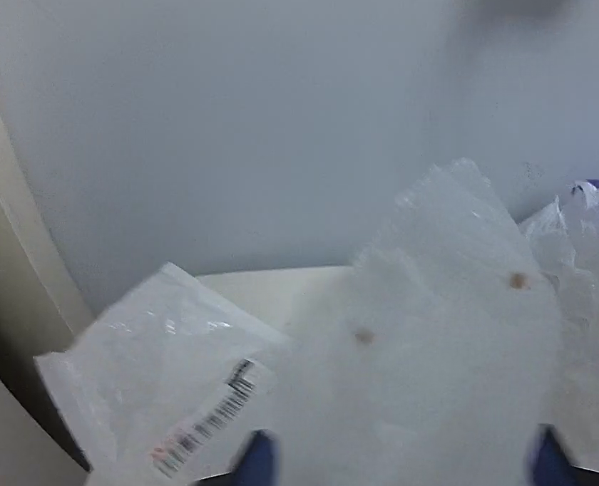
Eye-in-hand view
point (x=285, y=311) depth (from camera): 23.5 centimeters.
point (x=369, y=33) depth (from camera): 19.8 centimeters.
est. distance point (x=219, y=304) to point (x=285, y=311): 3.7 centimeters.
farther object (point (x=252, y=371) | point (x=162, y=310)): Point (x=162, y=310).
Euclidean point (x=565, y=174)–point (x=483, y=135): 5.2 centimeters.
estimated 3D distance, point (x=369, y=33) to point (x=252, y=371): 17.0 centimeters.
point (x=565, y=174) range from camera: 20.7 centimeters.
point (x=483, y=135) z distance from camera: 21.0 centimeters.
